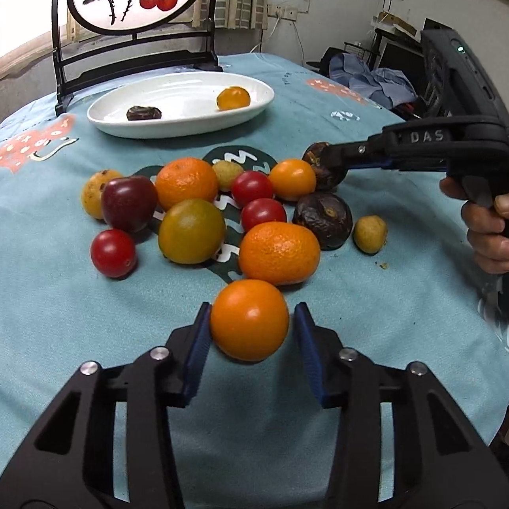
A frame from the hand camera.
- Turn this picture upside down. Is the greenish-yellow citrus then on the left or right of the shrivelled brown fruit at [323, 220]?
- right
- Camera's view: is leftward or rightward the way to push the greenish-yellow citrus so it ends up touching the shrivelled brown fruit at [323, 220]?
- rightward
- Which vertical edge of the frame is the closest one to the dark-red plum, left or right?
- left
